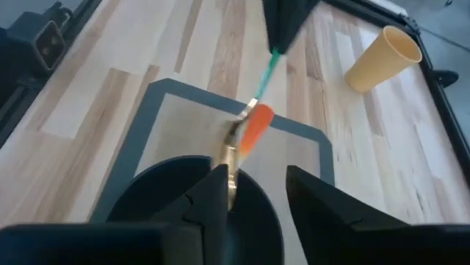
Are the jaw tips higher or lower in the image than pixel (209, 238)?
higher
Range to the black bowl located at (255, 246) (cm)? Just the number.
21.2
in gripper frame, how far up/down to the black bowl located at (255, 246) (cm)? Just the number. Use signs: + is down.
11.4
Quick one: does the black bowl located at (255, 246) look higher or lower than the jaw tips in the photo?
lower
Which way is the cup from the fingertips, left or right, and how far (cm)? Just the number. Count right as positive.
24.8
